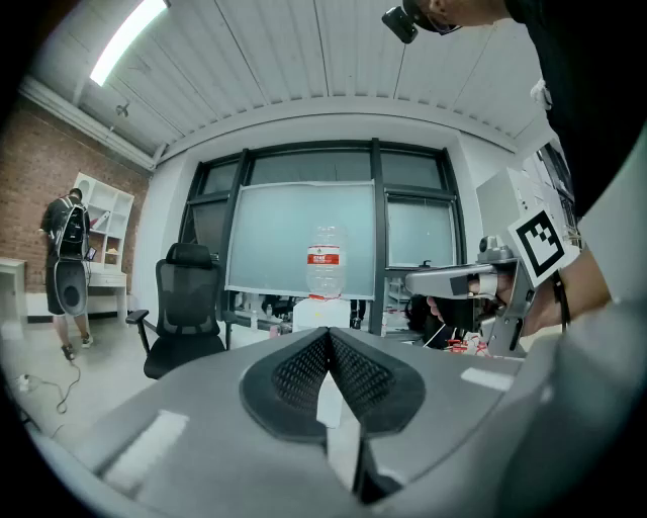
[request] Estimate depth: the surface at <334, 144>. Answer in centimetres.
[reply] 157.6 cm
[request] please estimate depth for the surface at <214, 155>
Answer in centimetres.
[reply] 168.5 cm
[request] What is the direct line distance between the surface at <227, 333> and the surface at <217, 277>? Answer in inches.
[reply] 17.9 in
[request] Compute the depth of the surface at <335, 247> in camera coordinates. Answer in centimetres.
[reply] 80.8 cm
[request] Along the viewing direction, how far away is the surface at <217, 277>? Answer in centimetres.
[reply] 107.2 cm
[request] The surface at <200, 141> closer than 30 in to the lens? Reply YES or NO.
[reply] NO
